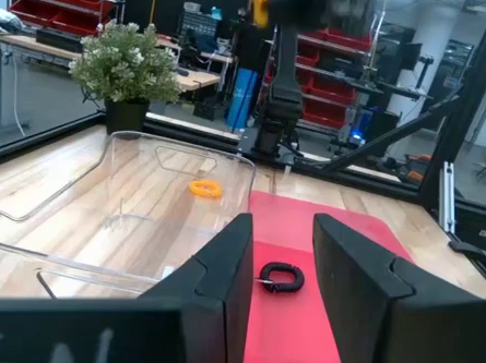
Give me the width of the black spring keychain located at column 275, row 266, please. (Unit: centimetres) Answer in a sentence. The width across the black spring keychain located at column 275, row 266 works out to 5.0 cm.
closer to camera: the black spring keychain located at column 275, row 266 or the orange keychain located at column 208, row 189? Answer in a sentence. Looking at the black spring keychain located at column 275, row 266 and the orange keychain located at column 208, row 189, what sits nearer the lens is the black spring keychain.
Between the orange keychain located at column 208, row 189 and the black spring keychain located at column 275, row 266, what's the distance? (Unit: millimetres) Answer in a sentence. Going straight from the orange keychain located at column 208, row 189 to the black spring keychain located at column 275, row 266 covers 204 mm.
